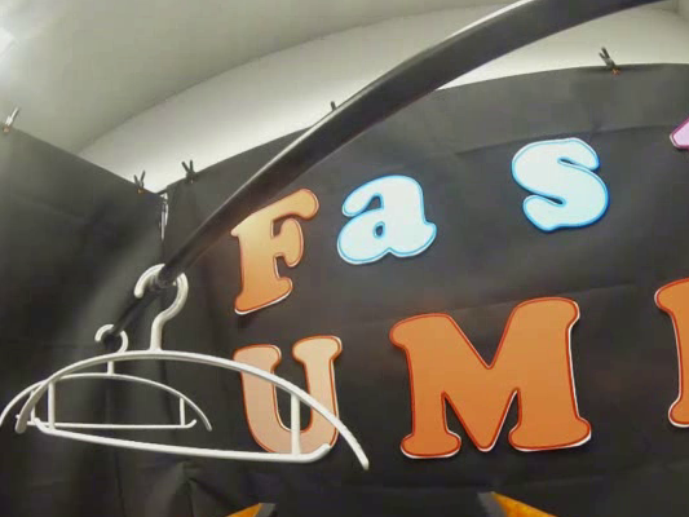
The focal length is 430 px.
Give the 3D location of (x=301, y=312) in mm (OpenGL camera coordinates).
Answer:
(-95, -133, -910)

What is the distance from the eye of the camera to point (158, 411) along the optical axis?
3.363ft

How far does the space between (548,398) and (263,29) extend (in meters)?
2.041

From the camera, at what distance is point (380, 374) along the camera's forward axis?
2.498 feet

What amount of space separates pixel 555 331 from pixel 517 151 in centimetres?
42.0

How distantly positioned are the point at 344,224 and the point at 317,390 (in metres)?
0.417

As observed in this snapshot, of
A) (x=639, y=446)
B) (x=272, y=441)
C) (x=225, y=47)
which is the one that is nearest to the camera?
(x=639, y=446)

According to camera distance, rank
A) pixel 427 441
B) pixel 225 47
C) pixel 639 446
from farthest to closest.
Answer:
pixel 225 47 → pixel 427 441 → pixel 639 446

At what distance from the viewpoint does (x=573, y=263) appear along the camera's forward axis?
2.118 ft

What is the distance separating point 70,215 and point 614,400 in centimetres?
147.4

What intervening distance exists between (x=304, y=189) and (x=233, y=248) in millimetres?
269

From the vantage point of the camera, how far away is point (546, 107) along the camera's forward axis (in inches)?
31.04

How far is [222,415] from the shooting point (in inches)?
38.97

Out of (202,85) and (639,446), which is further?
(202,85)

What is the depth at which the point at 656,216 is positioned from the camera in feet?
1.952

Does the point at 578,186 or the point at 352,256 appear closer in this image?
the point at 578,186

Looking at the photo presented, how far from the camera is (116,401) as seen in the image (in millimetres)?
933

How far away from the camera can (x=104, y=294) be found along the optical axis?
111.8 cm

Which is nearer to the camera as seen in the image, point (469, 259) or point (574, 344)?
point (574, 344)

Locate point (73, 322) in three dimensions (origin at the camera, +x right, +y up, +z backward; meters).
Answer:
(-0.776, -0.168, -0.988)

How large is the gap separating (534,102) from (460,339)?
24.39 inches

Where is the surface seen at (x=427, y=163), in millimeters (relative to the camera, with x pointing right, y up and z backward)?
(176, 240, -878)

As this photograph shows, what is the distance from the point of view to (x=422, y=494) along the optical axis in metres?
0.638
